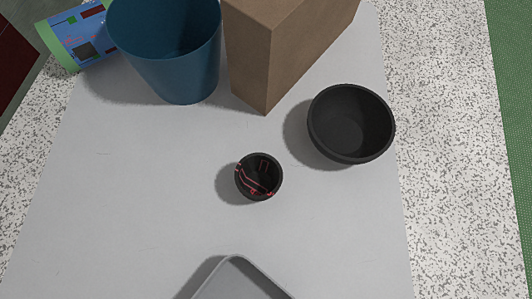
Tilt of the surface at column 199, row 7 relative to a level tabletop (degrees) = 83 degrees
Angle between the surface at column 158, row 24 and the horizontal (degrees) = 82 degrees
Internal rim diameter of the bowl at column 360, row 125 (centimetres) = 9.6 centimeters
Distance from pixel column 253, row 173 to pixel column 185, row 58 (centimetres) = 15.1 centimeters
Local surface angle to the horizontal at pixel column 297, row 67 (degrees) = 90 degrees
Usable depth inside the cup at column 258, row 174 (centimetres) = 3.6 centimeters
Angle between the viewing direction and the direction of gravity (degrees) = 23 degrees
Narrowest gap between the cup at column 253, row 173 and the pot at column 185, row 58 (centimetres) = 10.8 centimeters
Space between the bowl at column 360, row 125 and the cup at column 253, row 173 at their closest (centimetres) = 5.0 centimeters
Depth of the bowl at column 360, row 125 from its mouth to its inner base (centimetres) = 3.9 centimeters
